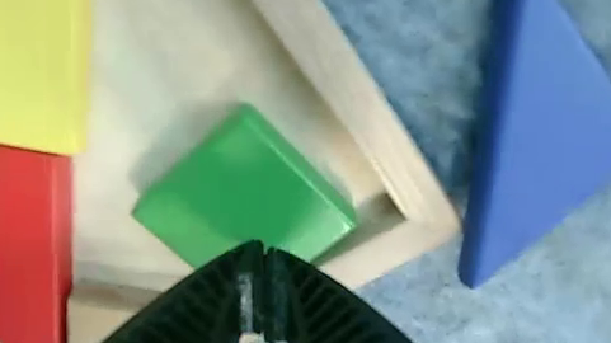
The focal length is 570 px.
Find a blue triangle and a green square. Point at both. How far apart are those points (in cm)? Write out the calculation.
Blue triangle: at (544, 126), depth ≈ 11.4 cm
Green square: at (245, 192), depth ≈ 12.2 cm
Offset across the image ≈ 6.1 cm
Depth offset = 12.2 − 11.4 = 0.8 cm
Straight-line distance = √(offset across the image² + depth offset²) = √(6.1² + 0.8²) = 6.2 cm
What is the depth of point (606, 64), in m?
0.12
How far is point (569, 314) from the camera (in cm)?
14.4
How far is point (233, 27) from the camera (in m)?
0.11
